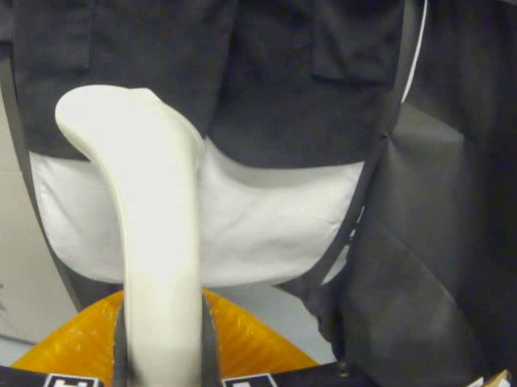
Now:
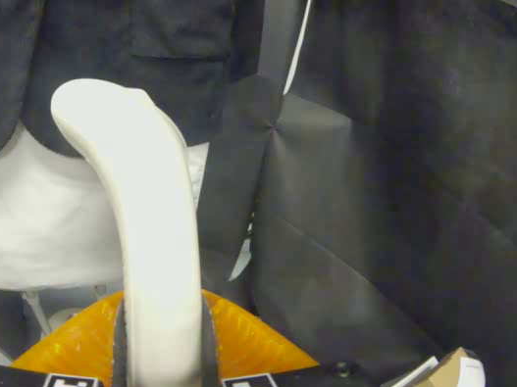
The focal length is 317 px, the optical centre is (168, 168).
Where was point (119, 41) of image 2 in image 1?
[303, 60]
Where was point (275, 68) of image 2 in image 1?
[400, 79]
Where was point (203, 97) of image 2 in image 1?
[367, 120]
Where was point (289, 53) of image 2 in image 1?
[409, 63]
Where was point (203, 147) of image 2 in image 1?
[358, 165]
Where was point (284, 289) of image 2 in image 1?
[374, 300]
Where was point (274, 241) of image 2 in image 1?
[373, 250]
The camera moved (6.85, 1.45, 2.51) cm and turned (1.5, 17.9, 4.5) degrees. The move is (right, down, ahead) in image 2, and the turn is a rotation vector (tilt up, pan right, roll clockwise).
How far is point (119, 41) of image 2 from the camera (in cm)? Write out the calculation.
Same point in image 1: (303, 60)
Lens distortion: too large to triangulate
Depth by eye ≈ 23.9 cm
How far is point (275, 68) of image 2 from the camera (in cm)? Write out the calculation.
Same point in image 1: (400, 79)
Lens distortion: too large to triangulate
Depth by eye ≈ 78.9 cm
